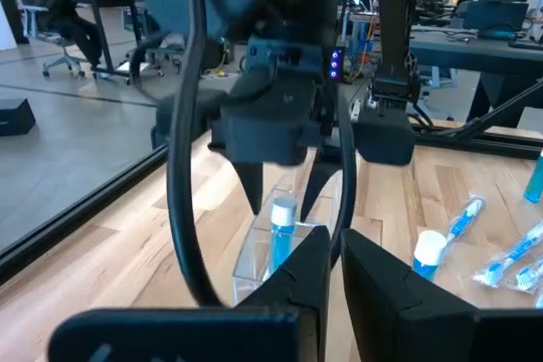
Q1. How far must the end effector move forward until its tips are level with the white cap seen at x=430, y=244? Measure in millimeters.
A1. 132 millimetres.

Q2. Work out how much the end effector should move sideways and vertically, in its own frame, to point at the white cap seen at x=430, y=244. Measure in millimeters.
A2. Right 90 millimetres, then down 80 millimetres.

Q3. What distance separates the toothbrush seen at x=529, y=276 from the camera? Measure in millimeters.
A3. 331 millimetres.

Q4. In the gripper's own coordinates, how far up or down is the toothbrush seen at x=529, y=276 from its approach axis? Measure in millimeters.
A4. Down 147 millimetres.

